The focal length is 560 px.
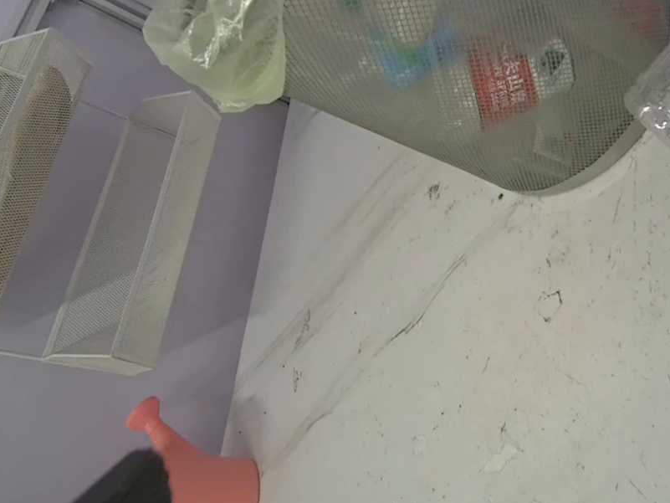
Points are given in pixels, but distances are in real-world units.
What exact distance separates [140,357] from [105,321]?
0.408 feet

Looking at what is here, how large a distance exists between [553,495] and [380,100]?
263 millimetres

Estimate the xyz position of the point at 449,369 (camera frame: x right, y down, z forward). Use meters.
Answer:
(0.100, 0.091, 0.490)

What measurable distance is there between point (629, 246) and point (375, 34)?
22.3 centimetres

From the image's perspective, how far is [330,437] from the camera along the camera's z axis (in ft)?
2.027

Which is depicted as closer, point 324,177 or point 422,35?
point 422,35

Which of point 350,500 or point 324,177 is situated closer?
point 350,500

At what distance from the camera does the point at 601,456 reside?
353 millimetres

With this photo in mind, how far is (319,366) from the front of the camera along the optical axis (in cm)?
67.3

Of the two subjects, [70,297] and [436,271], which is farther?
[70,297]

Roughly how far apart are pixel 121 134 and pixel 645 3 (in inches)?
28.77

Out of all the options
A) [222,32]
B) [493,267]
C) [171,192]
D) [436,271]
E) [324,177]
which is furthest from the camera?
[324,177]

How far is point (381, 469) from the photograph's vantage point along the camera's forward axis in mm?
535

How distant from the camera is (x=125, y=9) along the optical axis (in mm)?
891

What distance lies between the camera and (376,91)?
1.041 feet

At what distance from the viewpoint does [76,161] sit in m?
0.839

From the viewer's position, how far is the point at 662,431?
1.060 feet

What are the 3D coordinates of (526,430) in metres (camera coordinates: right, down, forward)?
(0.138, 0.116, 0.407)

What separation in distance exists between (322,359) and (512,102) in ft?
1.347

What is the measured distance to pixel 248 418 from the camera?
795mm

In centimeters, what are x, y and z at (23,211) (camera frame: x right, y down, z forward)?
(-32.8, -4.8, 67.6)

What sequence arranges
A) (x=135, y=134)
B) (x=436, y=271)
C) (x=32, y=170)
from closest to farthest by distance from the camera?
(x=436, y=271) → (x=32, y=170) → (x=135, y=134)

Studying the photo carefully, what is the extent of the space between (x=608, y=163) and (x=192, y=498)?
537mm
